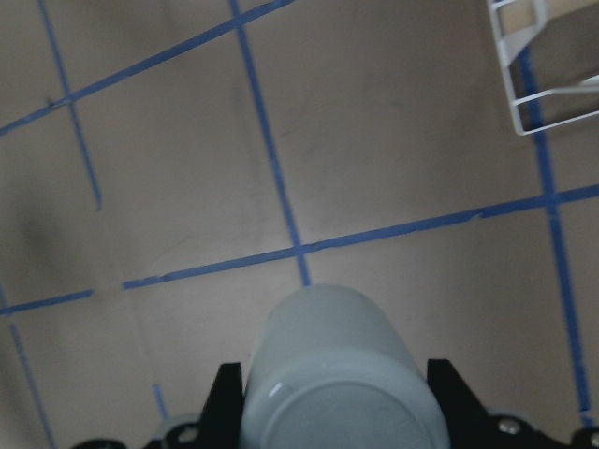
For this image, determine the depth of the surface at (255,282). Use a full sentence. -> The range from the camera to the surface at (255,282) is 48.8 cm.
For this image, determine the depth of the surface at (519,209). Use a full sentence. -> The range from the camera to the surface at (519,209) is 37.8 cm.
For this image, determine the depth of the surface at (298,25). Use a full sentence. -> The range from the camera to the surface at (298,25) is 41.1 cm.
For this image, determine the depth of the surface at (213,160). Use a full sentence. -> The range from the camera to the surface at (213,160) is 47.3 cm.
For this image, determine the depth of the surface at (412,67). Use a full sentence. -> The range from the camera to the surface at (412,67) is 38.4 cm.
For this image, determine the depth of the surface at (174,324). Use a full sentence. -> The range from the camera to the surface at (174,324) is 54.2 cm.
